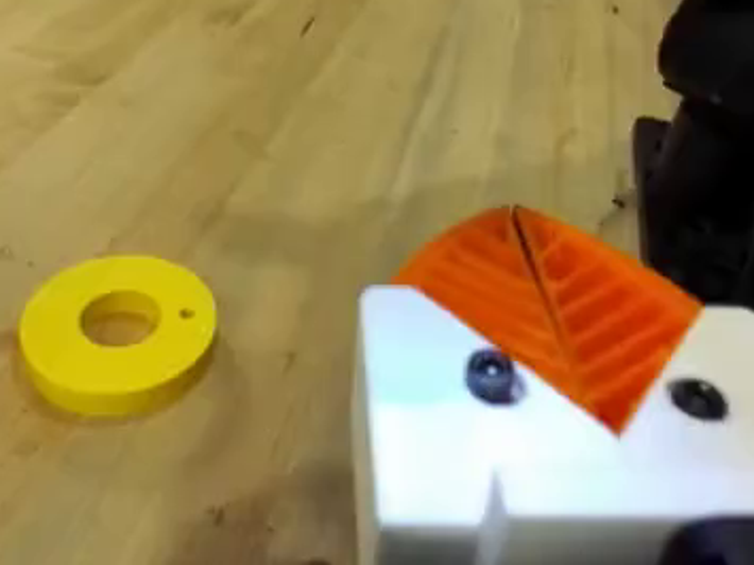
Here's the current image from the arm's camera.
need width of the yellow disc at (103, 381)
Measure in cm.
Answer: 8.5 cm
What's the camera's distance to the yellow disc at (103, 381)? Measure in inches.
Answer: 12.9 in.
